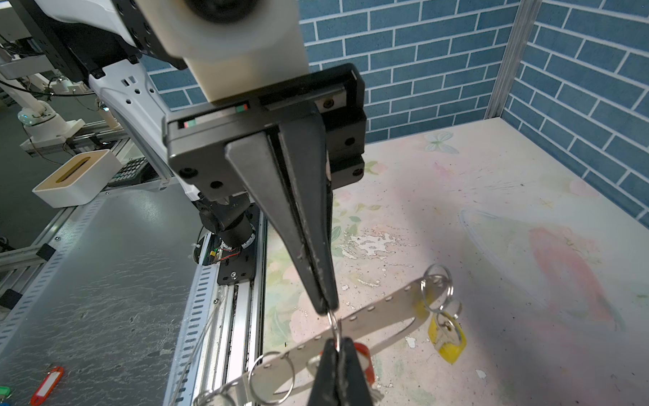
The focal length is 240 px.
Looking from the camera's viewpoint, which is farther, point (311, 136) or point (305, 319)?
point (305, 319)

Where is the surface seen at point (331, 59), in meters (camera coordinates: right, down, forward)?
(0.020, -0.333, 0.618)

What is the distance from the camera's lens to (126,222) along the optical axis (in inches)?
25.13

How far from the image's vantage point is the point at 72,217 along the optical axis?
687 mm

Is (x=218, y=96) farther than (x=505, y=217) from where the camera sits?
No

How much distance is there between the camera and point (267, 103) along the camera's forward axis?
0.381 ft

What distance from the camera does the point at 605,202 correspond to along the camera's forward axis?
0.465 metres

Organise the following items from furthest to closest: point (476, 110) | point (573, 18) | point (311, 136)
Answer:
point (476, 110), point (573, 18), point (311, 136)

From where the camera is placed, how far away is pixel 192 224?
23.41 inches

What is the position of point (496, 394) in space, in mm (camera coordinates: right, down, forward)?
(223, 231, 296)

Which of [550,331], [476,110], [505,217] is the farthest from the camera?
[476,110]

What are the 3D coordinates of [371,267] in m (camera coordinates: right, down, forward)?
(0.090, 0.114, 0.448)

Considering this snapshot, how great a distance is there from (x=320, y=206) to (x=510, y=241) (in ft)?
1.620

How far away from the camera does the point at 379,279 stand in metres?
0.430

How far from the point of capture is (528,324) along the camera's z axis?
13.50 inches

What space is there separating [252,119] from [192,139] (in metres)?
0.025

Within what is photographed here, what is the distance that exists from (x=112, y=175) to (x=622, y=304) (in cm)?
121.5

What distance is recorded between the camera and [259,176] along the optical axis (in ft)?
0.325

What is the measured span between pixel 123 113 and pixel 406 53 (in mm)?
614

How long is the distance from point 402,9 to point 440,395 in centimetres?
70.9

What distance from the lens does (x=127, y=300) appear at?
479 mm

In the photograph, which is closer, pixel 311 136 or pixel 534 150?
pixel 311 136

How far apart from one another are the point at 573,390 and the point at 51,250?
1017 millimetres
